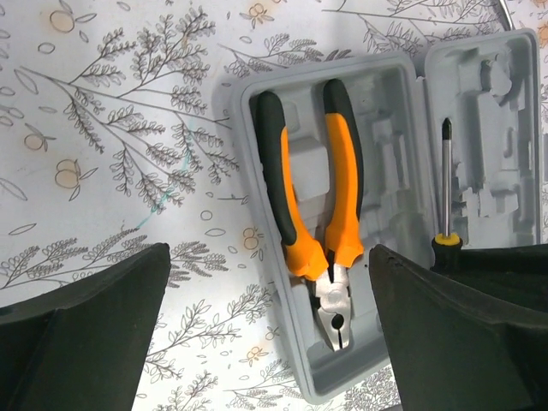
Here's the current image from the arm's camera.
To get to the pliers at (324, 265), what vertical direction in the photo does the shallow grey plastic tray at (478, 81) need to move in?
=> Down.
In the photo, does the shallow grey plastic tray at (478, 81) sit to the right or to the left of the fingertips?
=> Right.
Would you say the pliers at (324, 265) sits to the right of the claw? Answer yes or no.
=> Yes.
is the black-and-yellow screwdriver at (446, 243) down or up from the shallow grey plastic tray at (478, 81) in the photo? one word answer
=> Down.
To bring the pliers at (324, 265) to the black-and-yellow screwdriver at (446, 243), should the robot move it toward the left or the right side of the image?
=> Right.
